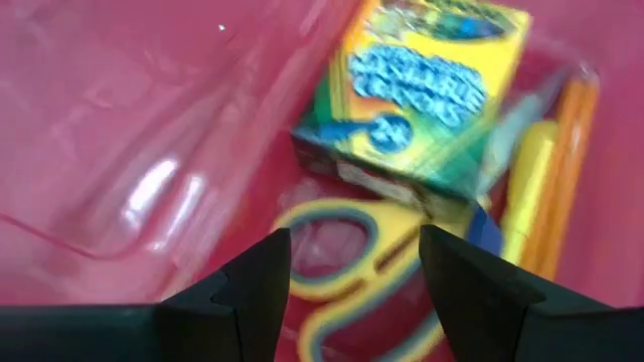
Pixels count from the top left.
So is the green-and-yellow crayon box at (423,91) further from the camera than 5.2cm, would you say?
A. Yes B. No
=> A. Yes
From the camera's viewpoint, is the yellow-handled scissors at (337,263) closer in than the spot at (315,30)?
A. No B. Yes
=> B. Yes
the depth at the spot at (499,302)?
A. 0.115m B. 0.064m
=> B. 0.064m
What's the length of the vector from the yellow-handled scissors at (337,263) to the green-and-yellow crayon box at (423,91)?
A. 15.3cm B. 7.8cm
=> B. 7.8cm
